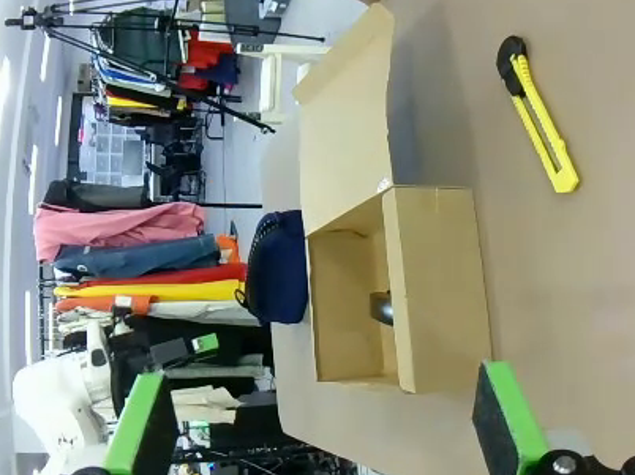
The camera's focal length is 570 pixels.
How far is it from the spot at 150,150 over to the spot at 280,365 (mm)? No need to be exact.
4760
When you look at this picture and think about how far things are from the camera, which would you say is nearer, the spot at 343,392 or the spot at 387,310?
spot at 387,310
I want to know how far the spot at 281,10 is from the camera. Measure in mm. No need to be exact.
3897
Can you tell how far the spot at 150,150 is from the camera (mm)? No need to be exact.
5474
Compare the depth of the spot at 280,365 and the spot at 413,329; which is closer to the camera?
spot at 413,329
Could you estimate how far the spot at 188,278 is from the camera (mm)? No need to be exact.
2155
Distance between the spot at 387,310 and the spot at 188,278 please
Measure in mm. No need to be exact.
1596
